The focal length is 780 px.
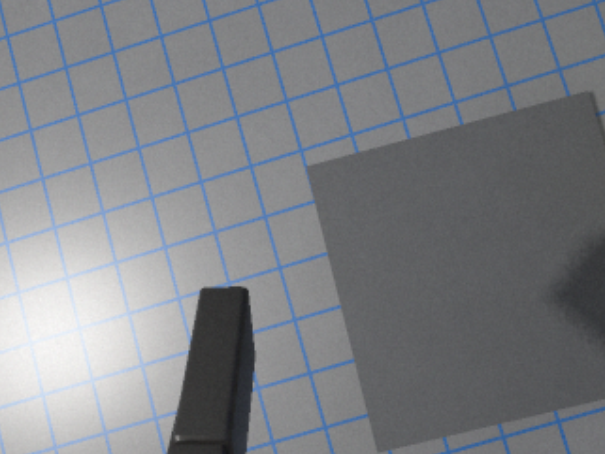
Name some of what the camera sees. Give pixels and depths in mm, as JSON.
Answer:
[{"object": "tile", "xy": [487, 274], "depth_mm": 231}]

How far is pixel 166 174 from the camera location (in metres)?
0.250

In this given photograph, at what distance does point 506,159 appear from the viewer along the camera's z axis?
233 mm

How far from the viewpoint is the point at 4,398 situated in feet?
0.829

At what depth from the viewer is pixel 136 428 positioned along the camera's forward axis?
246 millimetres

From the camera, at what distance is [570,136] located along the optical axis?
9.06 inches

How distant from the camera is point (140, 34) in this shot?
255 millimetres

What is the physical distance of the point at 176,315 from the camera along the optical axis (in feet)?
0.808

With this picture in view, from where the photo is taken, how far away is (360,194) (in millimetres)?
238

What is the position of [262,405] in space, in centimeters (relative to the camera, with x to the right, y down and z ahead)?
(-1.2, 5.4, 24.0)

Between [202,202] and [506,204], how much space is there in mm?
94

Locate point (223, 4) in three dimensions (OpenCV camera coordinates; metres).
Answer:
(-0.026, -0.072, 0.251)
